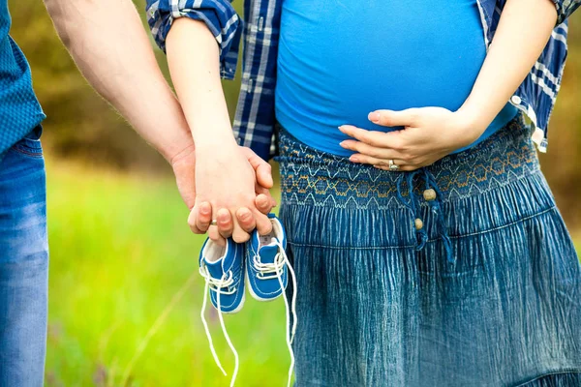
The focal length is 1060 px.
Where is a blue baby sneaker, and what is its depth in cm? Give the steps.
Location: (267, 262)
Edge pixels: (263, 300), (272, 214)
Apparent span = √((272 − 263)² + (300 − 214)²) = 86 px
True span ≈ 10.3 cm
Distance = focal length × true span ÷ apparent span = 1060 × 10.3 ÷ 86 = 127.0 cm
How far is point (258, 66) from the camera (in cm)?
139.6
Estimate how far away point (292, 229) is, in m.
1.378
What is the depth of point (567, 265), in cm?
135.7
